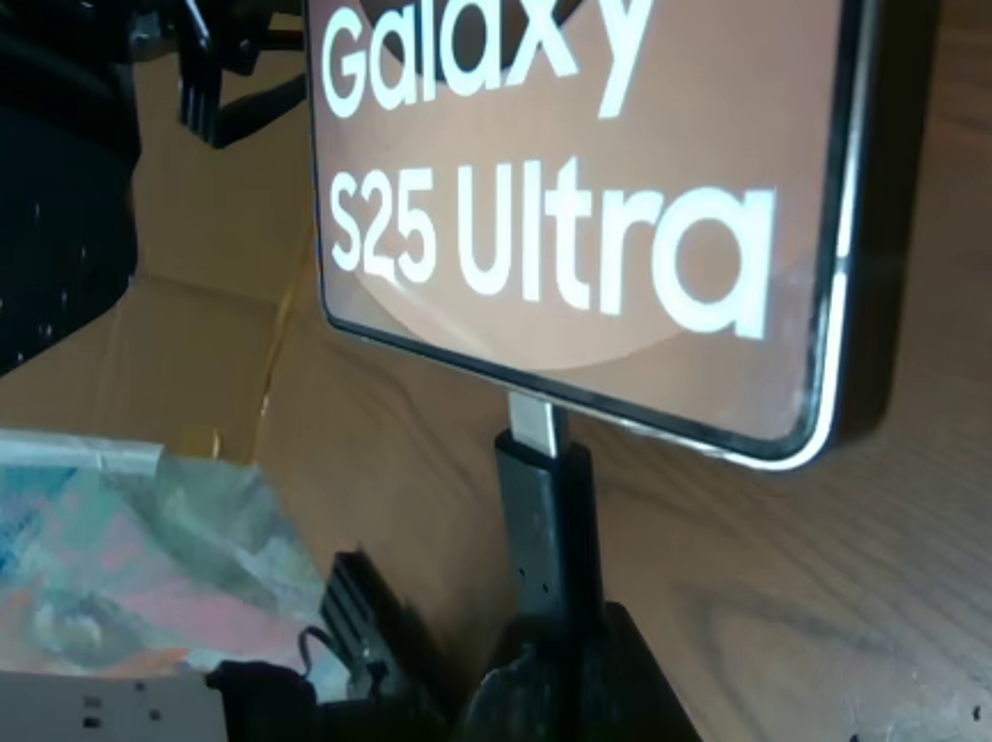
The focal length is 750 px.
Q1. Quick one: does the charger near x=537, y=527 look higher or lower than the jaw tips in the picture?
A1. The charger near x=537, y=527 is higher in the picture.

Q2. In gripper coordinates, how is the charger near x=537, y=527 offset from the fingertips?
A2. Approximately 0.1 centimetres left, 2.1 centimetres up and 0.0 centimetres forward.

